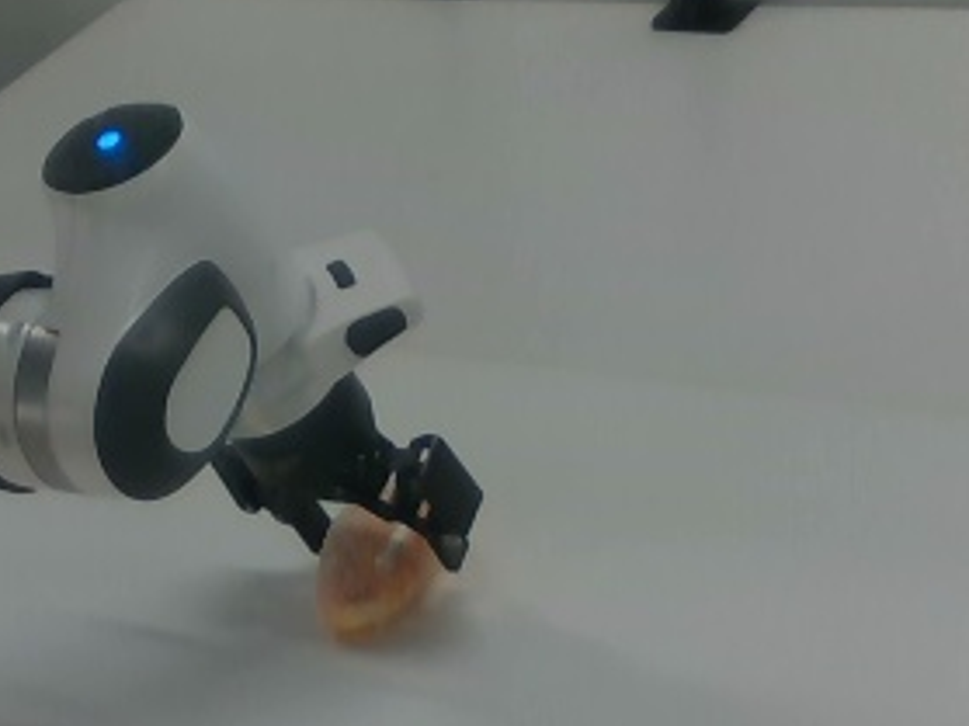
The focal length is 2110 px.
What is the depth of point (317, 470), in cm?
109.1
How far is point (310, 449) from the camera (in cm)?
107.9
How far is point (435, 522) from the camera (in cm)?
113.8
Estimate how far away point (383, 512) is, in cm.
113.1
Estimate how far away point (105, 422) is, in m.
0.922
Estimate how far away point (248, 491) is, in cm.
118.8
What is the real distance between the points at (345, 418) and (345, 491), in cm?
5.5
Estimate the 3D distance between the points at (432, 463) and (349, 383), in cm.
6.2
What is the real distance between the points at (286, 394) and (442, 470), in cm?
11.4
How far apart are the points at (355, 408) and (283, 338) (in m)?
0.085
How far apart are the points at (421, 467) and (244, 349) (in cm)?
16.4
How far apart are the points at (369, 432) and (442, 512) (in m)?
0.059
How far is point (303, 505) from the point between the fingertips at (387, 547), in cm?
5.3
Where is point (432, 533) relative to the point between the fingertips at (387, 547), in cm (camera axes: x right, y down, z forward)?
2.1, -1.1, -6.5
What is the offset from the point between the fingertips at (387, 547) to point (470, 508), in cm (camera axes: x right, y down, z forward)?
4.0, -2.4, -7.6
